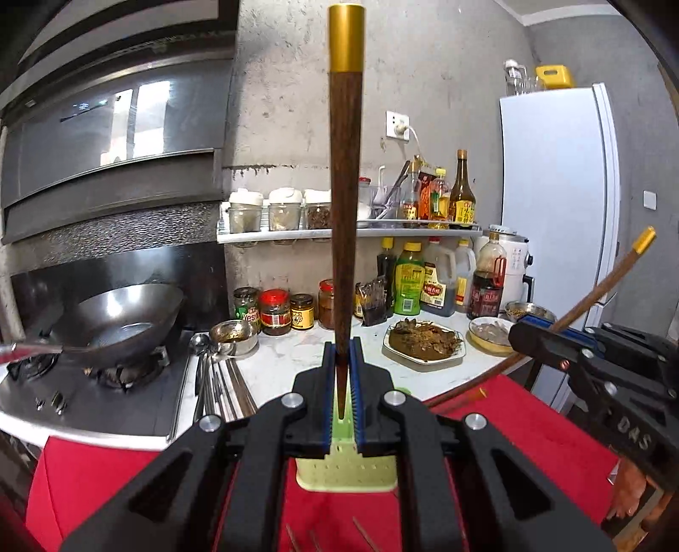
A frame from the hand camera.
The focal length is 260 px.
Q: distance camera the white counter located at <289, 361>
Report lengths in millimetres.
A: The camera is 589 mm from the white counter located at <289, 361>.
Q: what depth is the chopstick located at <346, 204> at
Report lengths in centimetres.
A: Somewhere near 5.9 cm.
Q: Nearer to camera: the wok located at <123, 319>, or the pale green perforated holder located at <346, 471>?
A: The pale green perforated holder is closer to the camera.
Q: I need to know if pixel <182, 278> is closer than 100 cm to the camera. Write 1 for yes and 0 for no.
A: 1
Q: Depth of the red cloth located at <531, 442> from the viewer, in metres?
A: About 0.303 m from the camera.
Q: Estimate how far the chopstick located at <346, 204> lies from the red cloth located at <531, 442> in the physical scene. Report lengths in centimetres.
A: Just about 50.8 cm.
